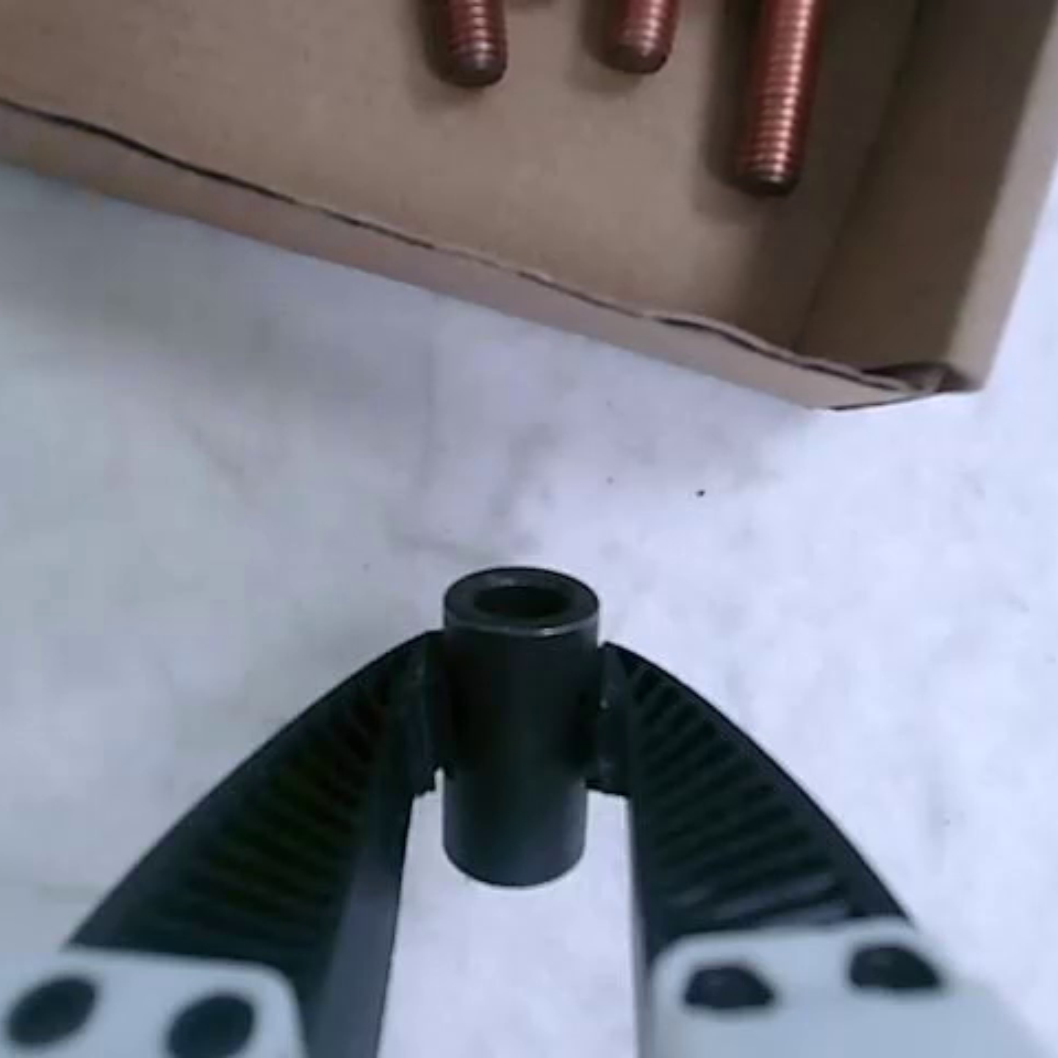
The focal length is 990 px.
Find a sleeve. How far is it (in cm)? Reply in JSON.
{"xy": [521, 750], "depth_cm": 12.5}
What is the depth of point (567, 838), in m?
0.131
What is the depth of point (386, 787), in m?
0.108
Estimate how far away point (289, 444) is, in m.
0.150
